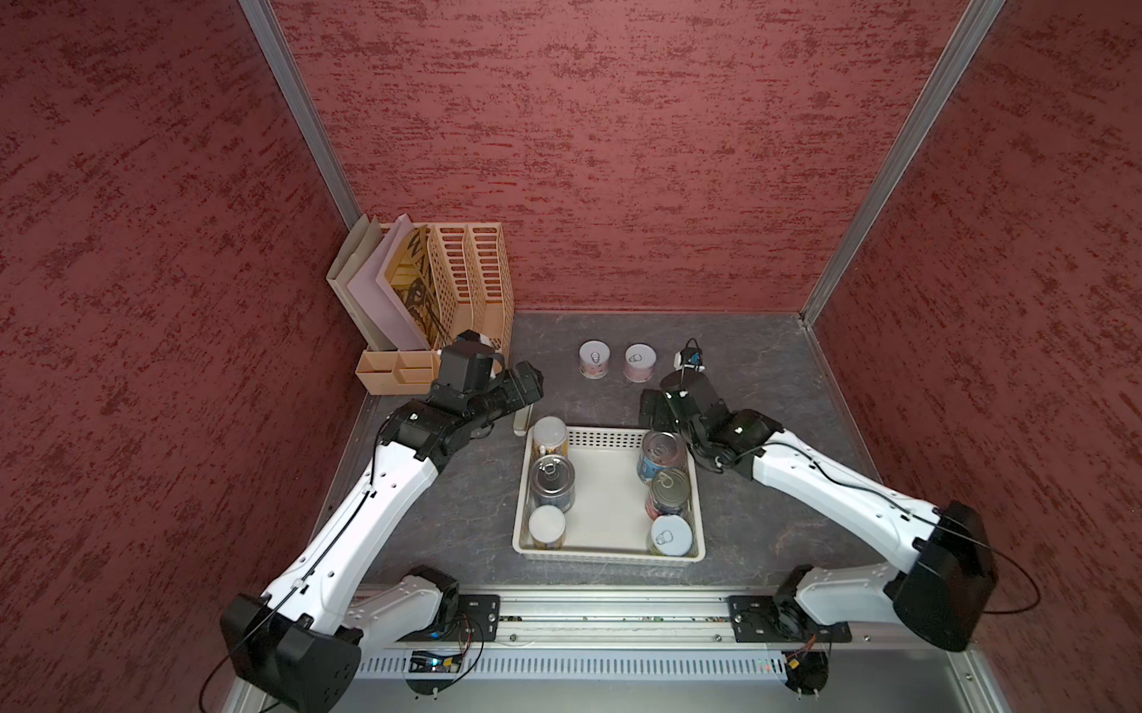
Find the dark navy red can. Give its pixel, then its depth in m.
(670, 493), 0.801 m
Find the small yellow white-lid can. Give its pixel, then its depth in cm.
(546, 524), 78.9 cm
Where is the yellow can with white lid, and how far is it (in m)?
(549, 433), 0.832 m
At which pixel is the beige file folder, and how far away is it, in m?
(372, 337), 0.991 m
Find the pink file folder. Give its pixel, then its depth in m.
(366, 287), 0.895 m
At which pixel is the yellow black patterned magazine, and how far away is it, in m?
(412, 273), 1.015 m
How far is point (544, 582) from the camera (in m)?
0.794
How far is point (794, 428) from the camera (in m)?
1.007
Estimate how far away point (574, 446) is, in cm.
94.9
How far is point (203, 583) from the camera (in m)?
0.636
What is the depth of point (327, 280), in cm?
86.6
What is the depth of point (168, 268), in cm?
57.9
